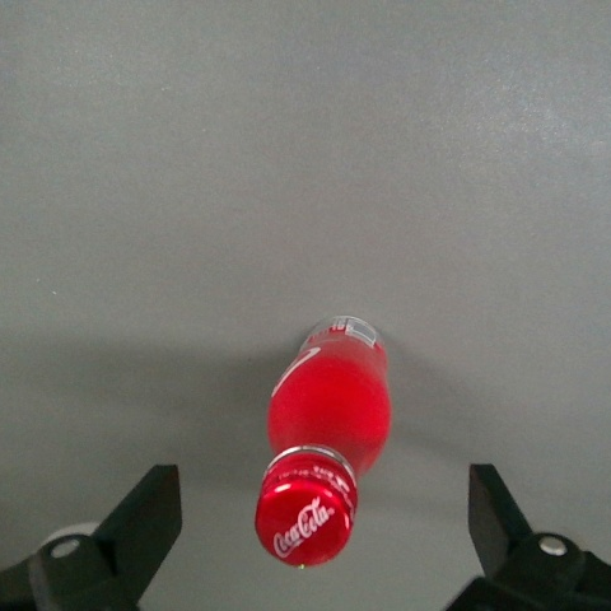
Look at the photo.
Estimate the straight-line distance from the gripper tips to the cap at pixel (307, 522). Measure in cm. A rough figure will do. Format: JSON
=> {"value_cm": 3}
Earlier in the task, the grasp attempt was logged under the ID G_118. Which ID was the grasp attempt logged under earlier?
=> The grasp attempt was logged under the ID G_118.
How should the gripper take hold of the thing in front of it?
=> Grip gently around its sides.
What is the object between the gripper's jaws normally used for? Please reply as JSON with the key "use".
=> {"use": "holding a drink"}
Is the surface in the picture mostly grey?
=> Yes, the surface is mostly grey.
